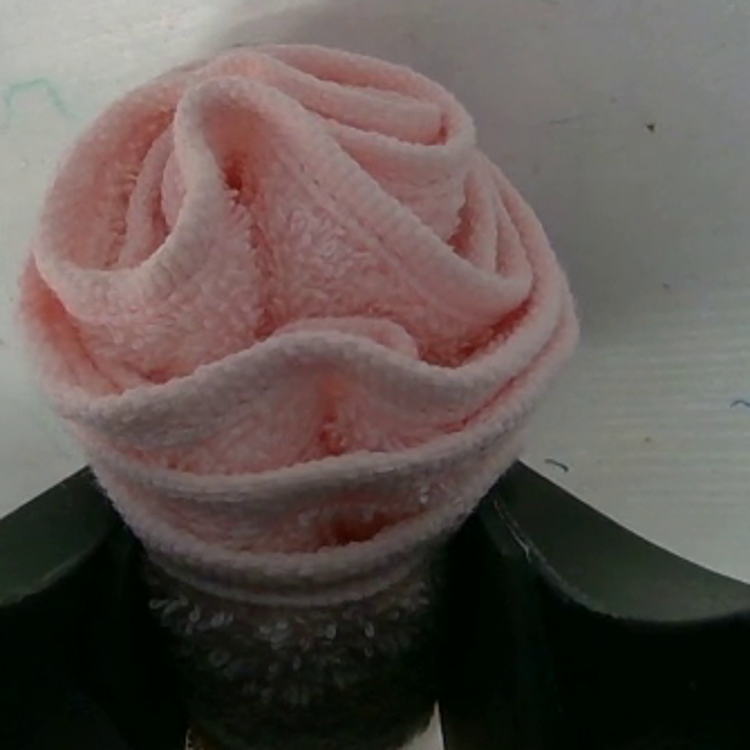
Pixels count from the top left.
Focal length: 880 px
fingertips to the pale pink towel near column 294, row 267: 0.06 metres
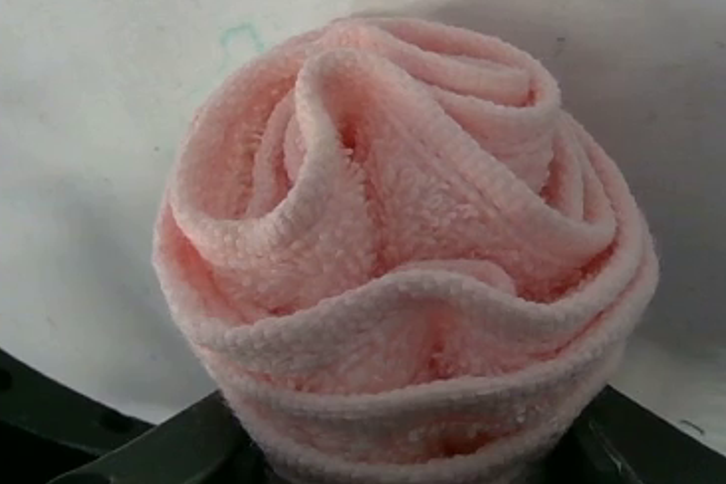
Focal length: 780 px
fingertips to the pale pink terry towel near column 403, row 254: 0.06 metres
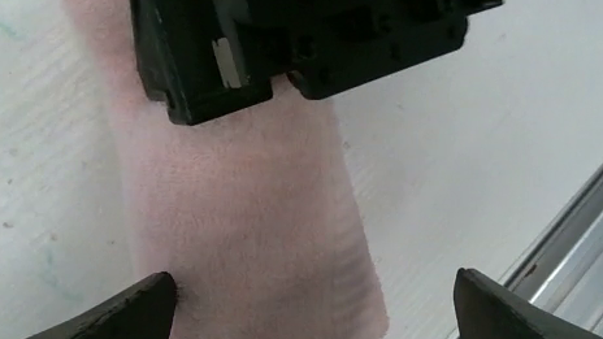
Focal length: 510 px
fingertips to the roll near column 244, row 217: 0.03 metres
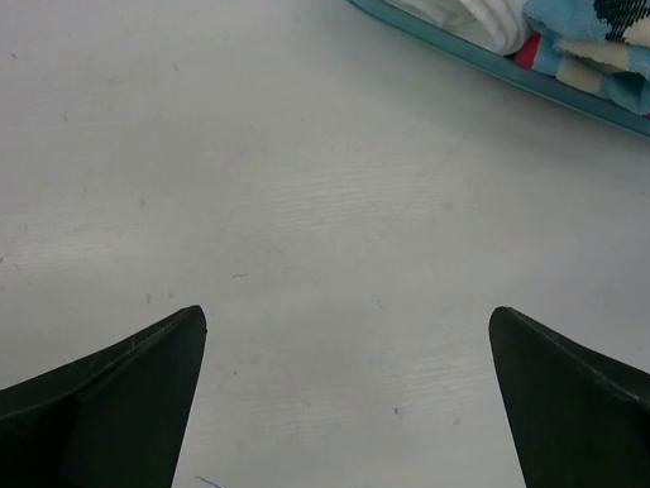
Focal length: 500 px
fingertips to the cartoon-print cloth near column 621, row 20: 0.19 metres
